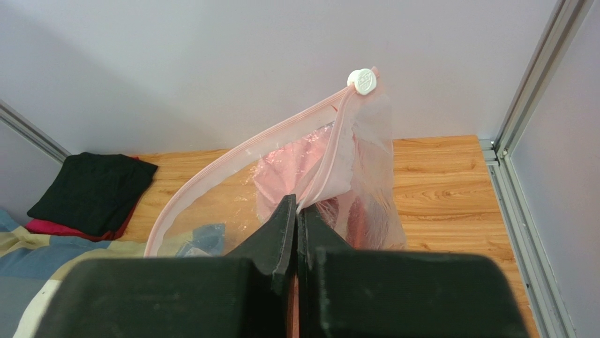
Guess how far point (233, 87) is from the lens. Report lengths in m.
0.640
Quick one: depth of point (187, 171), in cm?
80.0
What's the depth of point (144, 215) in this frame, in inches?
29.3
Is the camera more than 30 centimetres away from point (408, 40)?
Yep
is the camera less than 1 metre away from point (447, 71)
Yep
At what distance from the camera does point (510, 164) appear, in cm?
64.6
